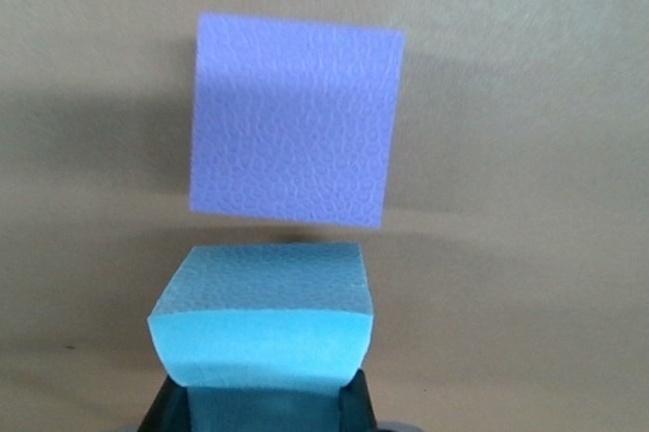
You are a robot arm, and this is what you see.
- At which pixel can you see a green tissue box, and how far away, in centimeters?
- This image doesn't seem to have a green tissue box in it.
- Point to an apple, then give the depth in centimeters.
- I can't answer that: there isn't an apple in the photo.
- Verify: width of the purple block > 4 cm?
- yes
